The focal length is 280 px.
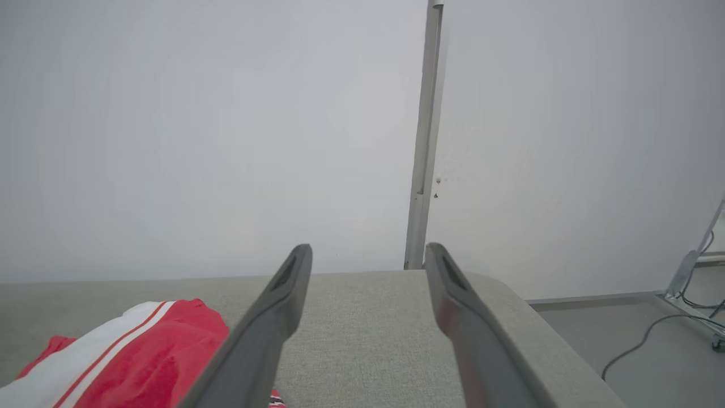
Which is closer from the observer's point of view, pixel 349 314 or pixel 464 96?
pixel 349 314

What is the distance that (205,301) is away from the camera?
387 millimetres

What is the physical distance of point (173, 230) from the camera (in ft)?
1.912

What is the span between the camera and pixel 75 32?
17.19 inches

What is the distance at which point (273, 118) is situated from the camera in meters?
0.541

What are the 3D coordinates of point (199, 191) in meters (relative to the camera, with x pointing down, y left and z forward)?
(-0.022, 0.329, 0.564)

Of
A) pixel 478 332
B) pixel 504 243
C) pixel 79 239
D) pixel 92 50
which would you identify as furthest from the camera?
pixel 504 243

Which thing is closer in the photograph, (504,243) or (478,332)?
(478,332)

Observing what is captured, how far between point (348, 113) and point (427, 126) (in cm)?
17.1

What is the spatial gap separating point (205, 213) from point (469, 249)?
638 millimetres

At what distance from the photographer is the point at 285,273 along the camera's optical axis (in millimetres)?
90

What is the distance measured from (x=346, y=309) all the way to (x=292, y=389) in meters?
0.124

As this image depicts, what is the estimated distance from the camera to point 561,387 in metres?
0.274

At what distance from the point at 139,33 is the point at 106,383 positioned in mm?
527

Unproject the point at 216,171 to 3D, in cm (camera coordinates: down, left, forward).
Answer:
(-6.1, 29.0, 55.7)

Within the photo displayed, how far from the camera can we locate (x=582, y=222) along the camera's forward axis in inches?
29.95

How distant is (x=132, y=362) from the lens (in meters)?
0.224

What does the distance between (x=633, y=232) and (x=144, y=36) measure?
4.218ft

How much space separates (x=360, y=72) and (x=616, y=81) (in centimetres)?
61.5

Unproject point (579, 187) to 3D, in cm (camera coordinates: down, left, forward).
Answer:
(-3.8, -57.2, 71.9)

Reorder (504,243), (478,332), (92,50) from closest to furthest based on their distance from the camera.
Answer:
(478,332) → (92,50) → (504,243)

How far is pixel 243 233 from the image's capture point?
0.612 m

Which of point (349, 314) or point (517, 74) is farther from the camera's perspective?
point (517, 74)
